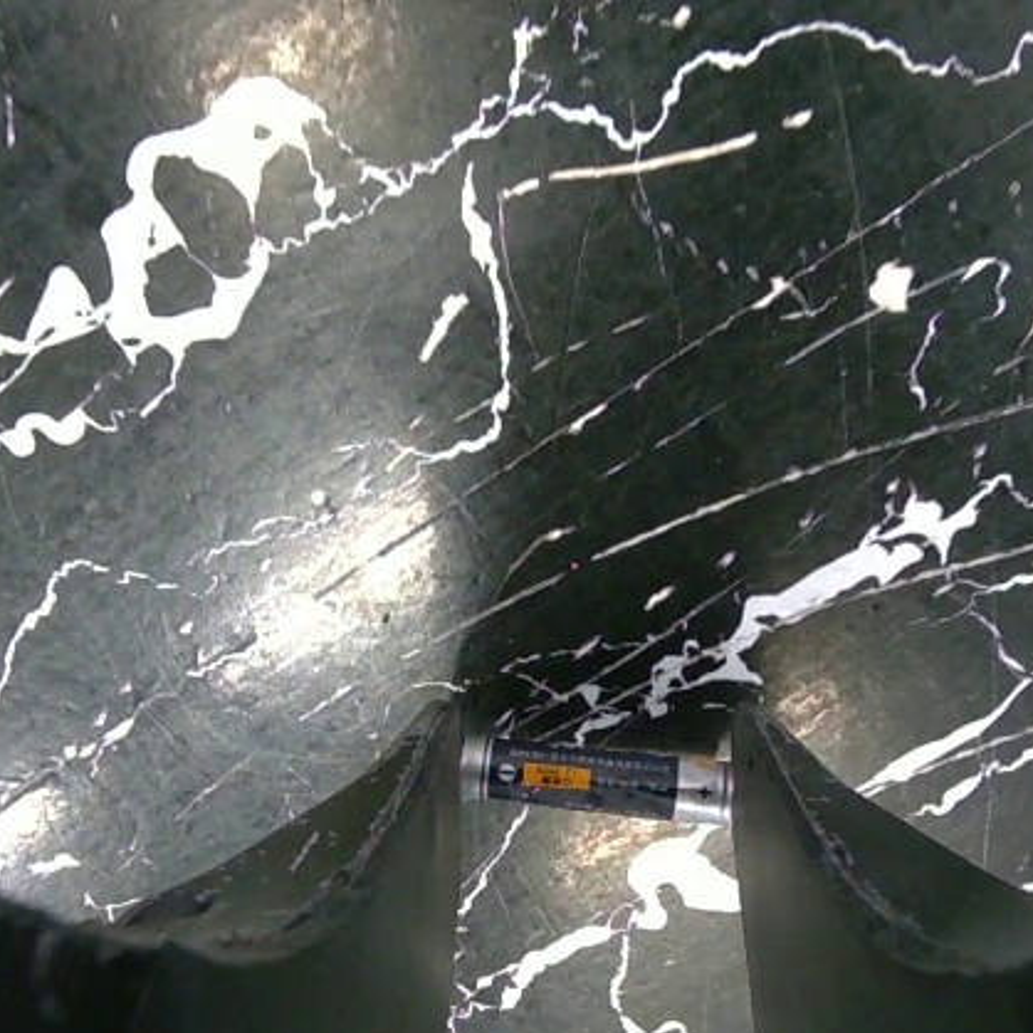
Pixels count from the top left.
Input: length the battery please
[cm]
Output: approximately 3.1 centimeters
